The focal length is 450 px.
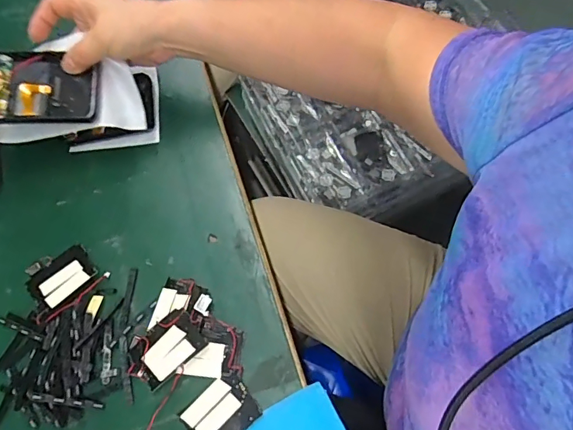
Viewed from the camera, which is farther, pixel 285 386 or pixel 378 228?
pixel 378 228

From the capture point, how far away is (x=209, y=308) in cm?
42.0

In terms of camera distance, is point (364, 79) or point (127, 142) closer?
point (364, 79)

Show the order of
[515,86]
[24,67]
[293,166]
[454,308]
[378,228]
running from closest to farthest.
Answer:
[515,86]
[454,308]
[24,67]
[378,228]
[293,166]

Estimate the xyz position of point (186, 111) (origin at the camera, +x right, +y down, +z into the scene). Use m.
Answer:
(-0.115, -0.119, 0.512)

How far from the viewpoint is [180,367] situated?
1.335 feet

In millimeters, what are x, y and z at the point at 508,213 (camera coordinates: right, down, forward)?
(128, -1, 257)

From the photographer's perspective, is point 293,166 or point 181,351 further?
point 293,166

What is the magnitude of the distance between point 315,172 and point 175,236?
323 millimetres

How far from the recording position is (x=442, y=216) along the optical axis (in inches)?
29.80

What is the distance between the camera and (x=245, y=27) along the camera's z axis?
405 mm

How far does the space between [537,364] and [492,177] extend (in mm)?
105

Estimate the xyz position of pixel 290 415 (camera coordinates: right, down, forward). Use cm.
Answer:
(0.3, 17.6, 39.2)

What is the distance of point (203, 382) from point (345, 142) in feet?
1.473

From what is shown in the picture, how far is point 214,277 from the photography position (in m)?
0.438

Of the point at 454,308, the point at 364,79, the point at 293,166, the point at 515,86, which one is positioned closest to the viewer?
the point at 515,86

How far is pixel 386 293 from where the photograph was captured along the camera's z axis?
0.571 meters

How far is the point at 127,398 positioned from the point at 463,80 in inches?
14.88

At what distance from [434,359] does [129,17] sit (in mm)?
388

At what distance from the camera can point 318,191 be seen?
70.5cm

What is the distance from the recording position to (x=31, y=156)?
0.490m

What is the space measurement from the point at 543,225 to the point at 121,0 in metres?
0.395

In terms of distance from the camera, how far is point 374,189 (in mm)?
699
